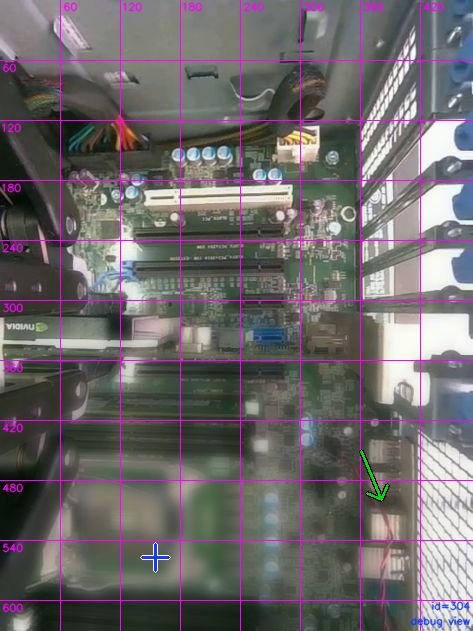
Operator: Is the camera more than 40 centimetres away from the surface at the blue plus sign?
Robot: no
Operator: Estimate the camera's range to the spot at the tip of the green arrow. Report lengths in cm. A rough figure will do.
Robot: I'd say 21 centimetres.
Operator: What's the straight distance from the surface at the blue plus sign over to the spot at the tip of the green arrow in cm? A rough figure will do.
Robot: That's roughly 14 centimetres.
